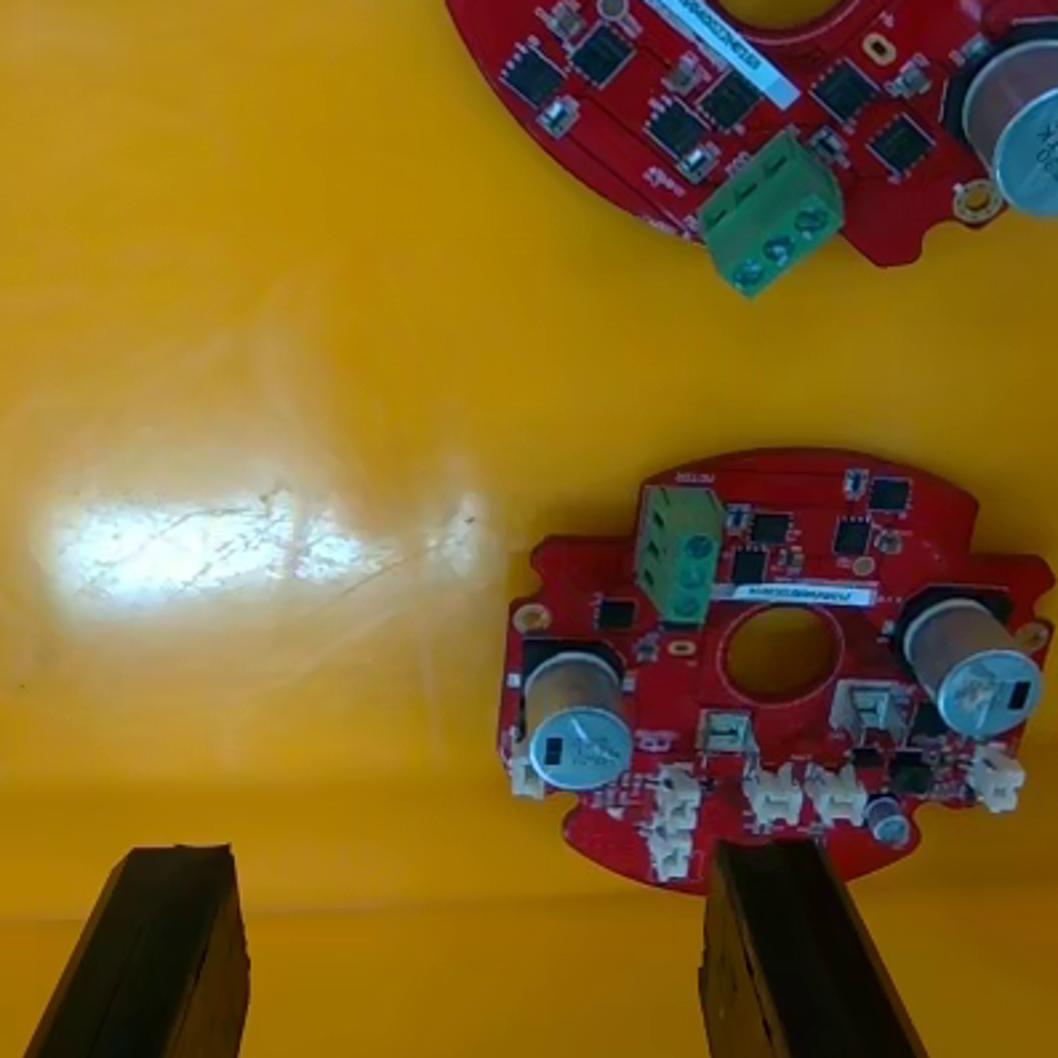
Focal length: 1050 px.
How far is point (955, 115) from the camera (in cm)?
12.7
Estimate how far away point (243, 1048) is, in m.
0.20
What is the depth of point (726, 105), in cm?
13.0
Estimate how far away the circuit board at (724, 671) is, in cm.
16.3
